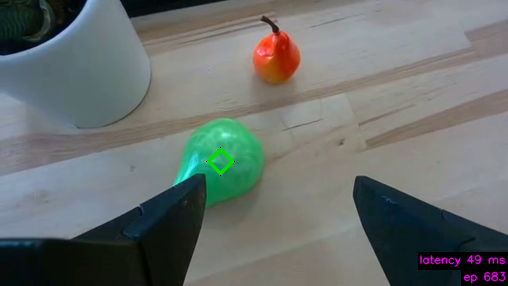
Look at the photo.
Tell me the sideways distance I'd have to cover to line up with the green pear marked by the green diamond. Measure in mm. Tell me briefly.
30 mm to the left or so.

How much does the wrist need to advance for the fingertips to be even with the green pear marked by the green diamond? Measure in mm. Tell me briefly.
Approximately 37 mm.

